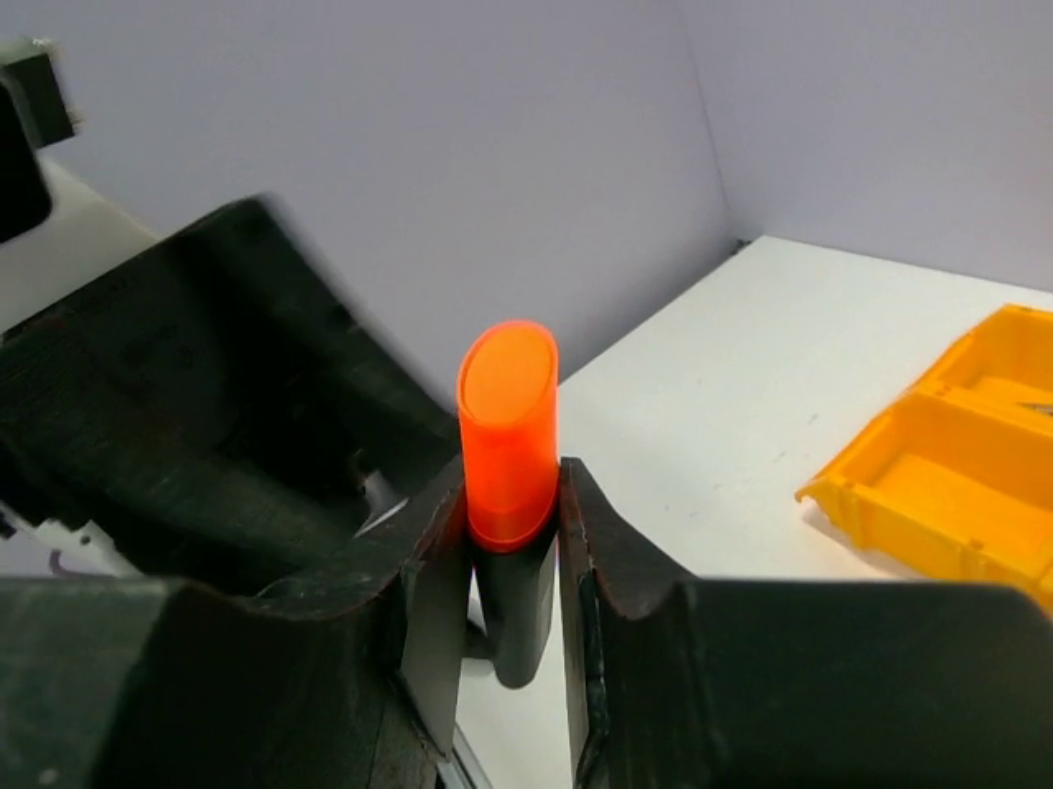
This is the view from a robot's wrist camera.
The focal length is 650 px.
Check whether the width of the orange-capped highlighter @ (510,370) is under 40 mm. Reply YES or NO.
YES
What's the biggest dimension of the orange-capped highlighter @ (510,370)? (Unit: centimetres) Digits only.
4.5
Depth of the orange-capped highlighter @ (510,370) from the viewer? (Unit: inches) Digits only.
4.4
